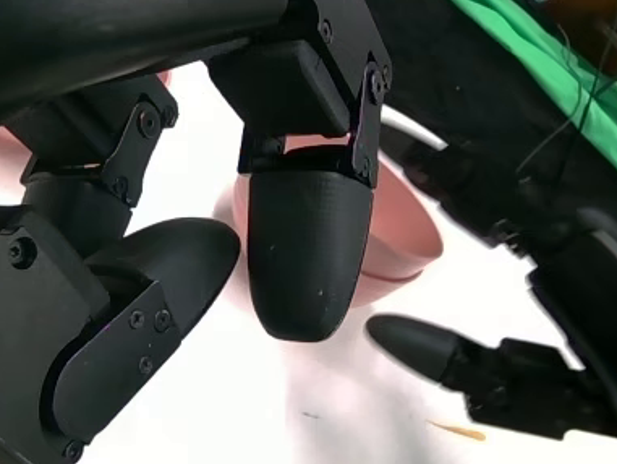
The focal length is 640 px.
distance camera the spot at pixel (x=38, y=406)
Maybe 9.4 cm.
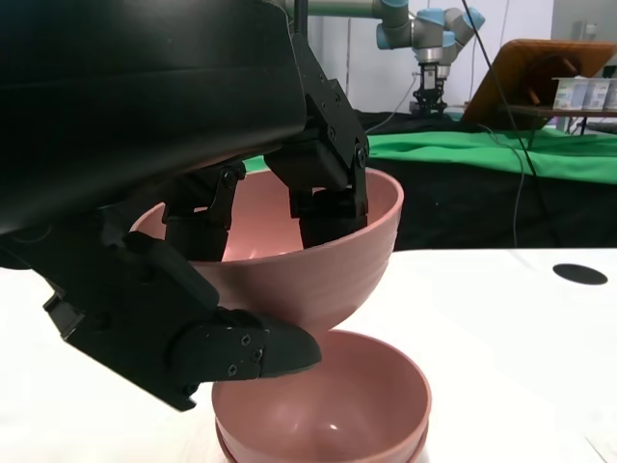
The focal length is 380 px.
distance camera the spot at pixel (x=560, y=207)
Maybe 79.6 cm.
